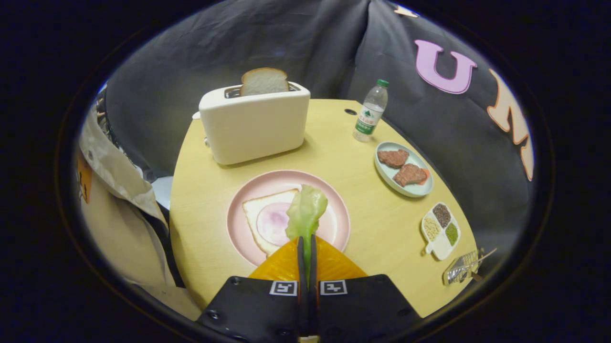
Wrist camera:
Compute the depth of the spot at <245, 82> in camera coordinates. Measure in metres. Around 0.227 metres.
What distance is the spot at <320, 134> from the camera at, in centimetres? Around 44.4 centimetres.
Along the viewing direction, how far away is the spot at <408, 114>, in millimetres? Around 522 millimetres.
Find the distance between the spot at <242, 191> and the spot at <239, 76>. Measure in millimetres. Around 679 millimetres.
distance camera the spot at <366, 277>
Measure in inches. Around 2.6 inches.
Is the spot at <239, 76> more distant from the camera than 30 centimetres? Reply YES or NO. YES.
